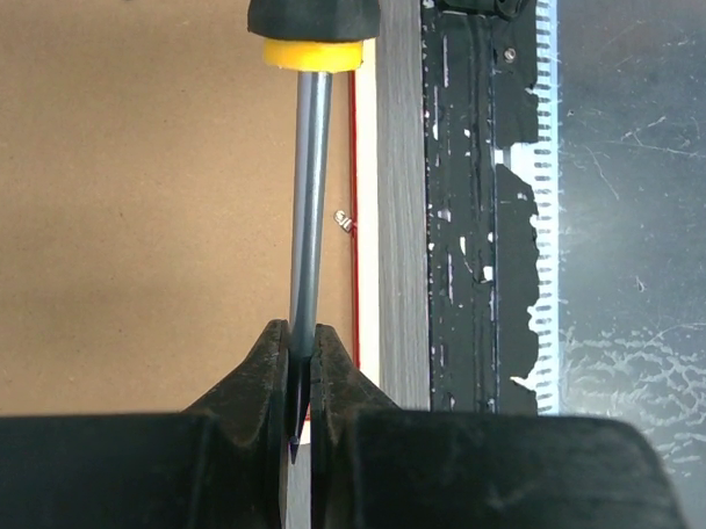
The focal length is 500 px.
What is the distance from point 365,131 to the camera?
35.7 centimetres

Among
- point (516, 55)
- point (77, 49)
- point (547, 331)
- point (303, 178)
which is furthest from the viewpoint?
point (547, 331)

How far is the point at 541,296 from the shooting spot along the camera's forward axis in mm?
444

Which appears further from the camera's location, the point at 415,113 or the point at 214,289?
the point at 415,113

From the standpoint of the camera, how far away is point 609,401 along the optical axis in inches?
18.87

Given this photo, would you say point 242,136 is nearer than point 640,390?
Yes

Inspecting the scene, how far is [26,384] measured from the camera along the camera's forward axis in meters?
0.280

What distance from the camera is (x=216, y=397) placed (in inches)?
3.41

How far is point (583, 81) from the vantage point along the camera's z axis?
45.3 cm

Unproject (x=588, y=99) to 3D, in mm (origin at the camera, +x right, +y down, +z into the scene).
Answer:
(202, -143, 456)

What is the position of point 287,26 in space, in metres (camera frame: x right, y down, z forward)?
(-0.010, -0.038, 0.079)

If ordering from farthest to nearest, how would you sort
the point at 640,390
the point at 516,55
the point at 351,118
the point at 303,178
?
the point at 640,390 → the point at 516,55 → the point at 351,118 → the point at 303,178

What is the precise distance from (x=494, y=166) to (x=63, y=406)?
1.181ft

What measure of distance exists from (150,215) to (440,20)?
265 mm

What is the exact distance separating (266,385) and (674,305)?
52.4 centimetres

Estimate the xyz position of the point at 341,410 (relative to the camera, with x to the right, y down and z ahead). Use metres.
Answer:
(-0.002, 0.024, 0.082)

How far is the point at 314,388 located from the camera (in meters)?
0.094

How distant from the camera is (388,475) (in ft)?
0.105

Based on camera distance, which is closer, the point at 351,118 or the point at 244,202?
the point at 244,202

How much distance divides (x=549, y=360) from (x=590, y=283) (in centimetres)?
7.8

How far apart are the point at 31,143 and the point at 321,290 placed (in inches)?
8.04

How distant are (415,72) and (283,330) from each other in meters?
0.311

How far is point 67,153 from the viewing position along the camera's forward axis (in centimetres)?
28.5
